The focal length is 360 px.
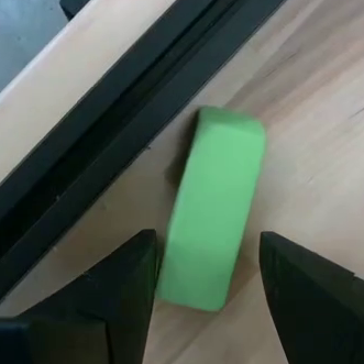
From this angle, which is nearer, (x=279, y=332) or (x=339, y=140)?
(x=279, y=332)

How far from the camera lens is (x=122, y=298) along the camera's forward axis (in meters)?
0.068

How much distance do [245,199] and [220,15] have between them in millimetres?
52

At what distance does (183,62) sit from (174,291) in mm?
64

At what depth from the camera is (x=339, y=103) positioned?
11.2 cm

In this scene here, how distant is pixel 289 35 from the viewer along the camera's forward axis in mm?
109

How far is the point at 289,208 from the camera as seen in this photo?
0.367 feet

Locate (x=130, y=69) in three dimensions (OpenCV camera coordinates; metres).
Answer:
(-0.014, -0.030, 0.095)

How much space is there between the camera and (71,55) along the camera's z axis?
0.316 ft

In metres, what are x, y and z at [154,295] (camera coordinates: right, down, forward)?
(-0.008, 0.032, 0.102)

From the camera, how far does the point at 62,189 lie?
0.098 meters

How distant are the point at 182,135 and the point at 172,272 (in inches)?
1.55

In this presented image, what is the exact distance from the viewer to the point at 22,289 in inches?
4.06

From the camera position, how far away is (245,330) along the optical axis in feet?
0.369

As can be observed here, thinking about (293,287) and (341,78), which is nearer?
(293,287)

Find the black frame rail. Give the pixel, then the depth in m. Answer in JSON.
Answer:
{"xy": [97, 159], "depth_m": 0.098}

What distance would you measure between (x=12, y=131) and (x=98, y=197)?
2.9cm
